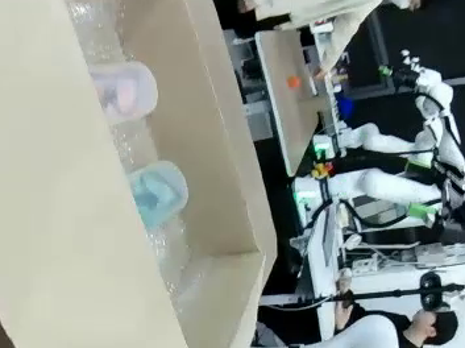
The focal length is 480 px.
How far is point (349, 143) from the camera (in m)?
2.693
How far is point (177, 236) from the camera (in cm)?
58.5
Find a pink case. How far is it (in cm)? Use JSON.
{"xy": [123, 87], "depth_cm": 46.8}
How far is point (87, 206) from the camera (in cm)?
29.2
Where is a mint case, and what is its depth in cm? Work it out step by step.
Location: (158, 194)
Endpoints: (146, 166), (172, 216)
Size in the image = √((172 − 146)² + (216 − 166)²) = 56 px
True size ≈ 6.4 cm
Depth = focal length × true size ÷ size in the image = 480 × 6.4 ÷ 56 = 54.9 cm
